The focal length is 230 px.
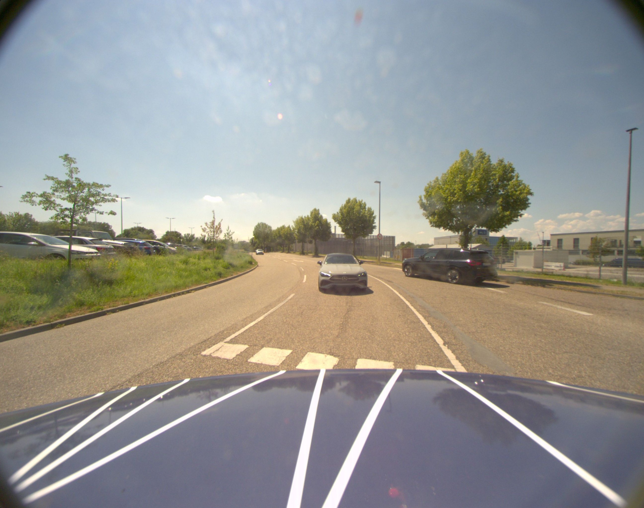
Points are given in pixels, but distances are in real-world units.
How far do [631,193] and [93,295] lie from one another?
22197mm

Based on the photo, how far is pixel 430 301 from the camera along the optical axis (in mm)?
7344

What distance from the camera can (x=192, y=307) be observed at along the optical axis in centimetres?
686

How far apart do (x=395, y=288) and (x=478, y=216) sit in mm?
7217

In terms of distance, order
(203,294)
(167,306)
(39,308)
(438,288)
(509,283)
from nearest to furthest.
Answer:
(39,308), (167,306), (203,294), (438,288), (509,283)

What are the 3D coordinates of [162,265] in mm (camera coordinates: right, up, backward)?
(-8345, -445, -11738)

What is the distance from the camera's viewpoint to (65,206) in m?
7.67

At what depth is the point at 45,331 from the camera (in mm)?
4582

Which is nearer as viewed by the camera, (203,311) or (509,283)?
(203,311)

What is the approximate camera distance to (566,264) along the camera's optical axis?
3792 cm

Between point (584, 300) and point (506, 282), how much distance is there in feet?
7.08

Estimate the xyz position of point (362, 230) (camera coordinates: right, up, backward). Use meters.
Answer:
(4.64, 3.04, -26.51)

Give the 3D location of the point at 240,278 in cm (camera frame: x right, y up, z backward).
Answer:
(-490, -130, -1340)

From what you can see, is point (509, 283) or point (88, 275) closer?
point (88, 275)

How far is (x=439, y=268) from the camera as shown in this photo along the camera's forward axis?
1098cm

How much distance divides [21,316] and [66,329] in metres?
0.97

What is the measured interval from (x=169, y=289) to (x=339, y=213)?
72.7ft

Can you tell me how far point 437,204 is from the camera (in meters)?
14.8

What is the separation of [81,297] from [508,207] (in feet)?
61.9

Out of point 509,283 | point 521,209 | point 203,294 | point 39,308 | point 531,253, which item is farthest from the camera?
point 531,253

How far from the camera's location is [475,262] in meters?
9.53

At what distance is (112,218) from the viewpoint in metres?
7.85

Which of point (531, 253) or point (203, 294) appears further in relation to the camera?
point (531, 253)
